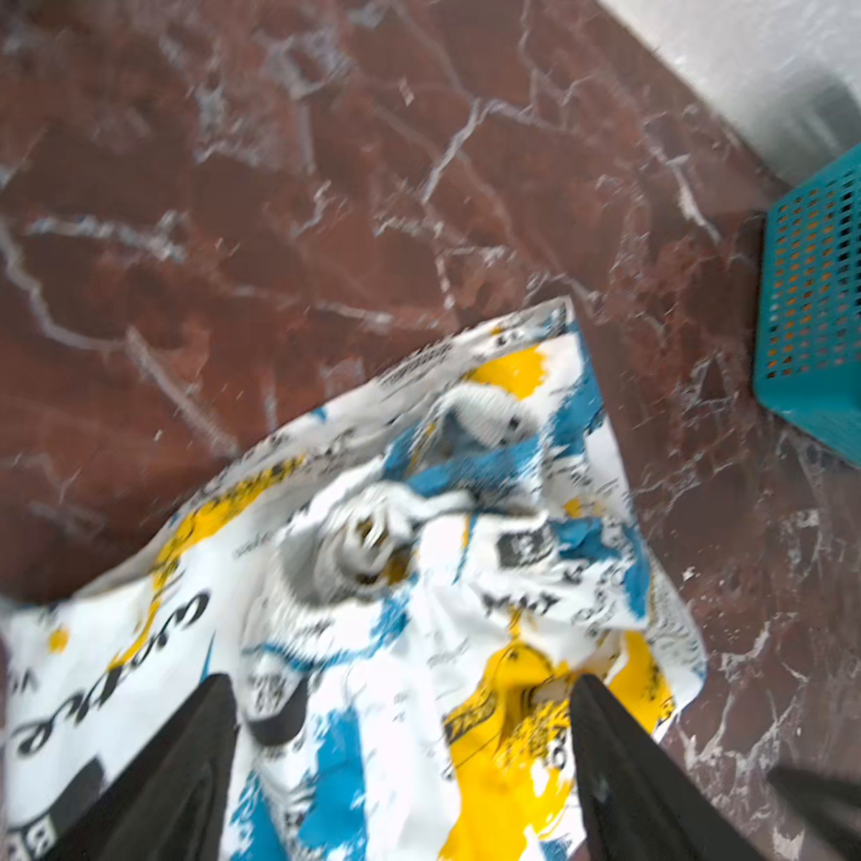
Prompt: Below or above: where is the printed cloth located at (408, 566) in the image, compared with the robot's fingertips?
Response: above

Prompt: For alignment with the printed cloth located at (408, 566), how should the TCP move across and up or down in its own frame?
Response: right 0.1 in; down 2.2 in

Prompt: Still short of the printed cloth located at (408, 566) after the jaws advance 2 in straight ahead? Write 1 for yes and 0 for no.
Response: 1

